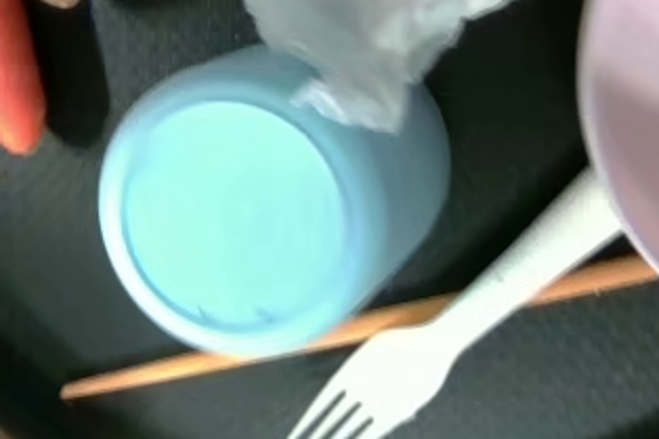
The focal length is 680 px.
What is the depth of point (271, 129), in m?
0.125
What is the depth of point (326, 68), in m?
0.132
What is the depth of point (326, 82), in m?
0.129
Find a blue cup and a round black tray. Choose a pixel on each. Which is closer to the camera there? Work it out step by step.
Blue cup: at (267, 202), depth ≈ 12.9 cm
Round black tray: at (607, 385), depth ≈ 20.6 cm
Comparison: 12.9 < 20.6
Closer: blue cup
